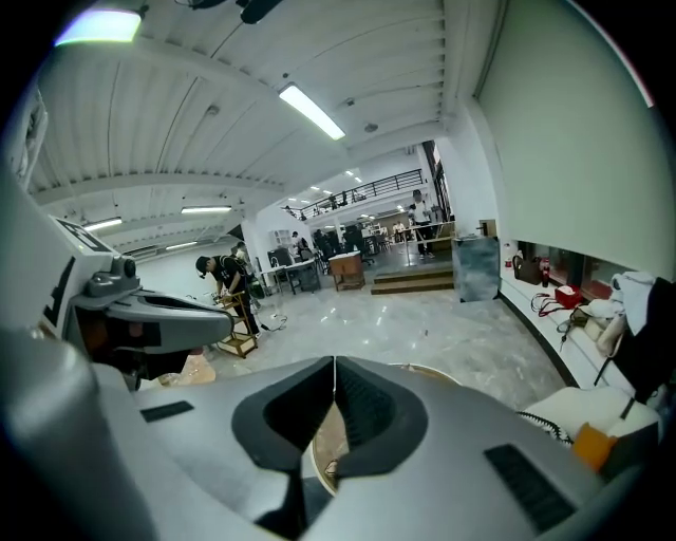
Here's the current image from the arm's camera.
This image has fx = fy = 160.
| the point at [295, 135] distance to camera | 76.7 inches |
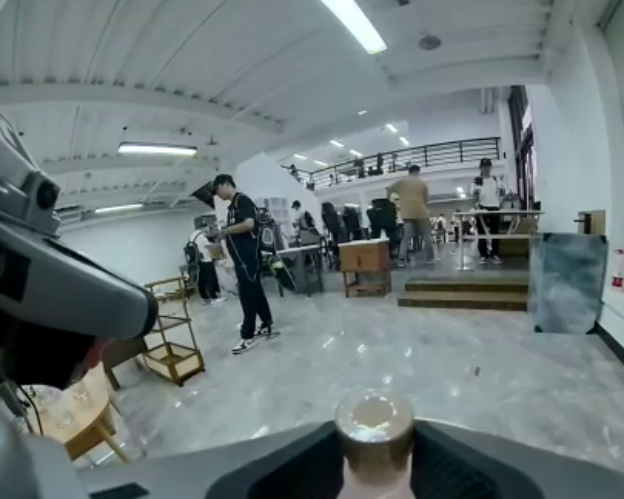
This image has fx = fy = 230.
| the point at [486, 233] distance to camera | 99.2 inches |
